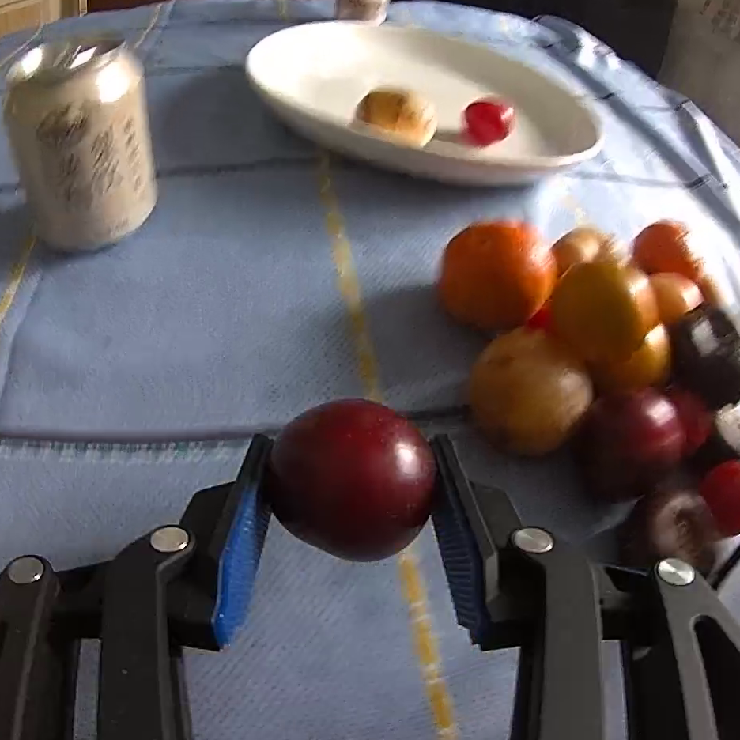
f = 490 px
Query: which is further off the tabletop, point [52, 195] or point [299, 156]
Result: point [52, 195]
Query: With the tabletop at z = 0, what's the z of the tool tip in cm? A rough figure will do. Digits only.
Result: 3
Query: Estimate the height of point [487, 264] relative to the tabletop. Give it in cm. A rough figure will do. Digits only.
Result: 3
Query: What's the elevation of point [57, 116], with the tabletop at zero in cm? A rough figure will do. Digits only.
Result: 7
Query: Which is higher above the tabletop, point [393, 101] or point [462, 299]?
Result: point [393, 101]
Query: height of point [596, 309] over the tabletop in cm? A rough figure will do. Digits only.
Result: 5
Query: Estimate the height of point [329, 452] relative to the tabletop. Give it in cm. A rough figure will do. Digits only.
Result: 6
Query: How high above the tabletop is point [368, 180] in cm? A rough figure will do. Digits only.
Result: 0
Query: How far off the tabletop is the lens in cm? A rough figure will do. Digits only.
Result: 15
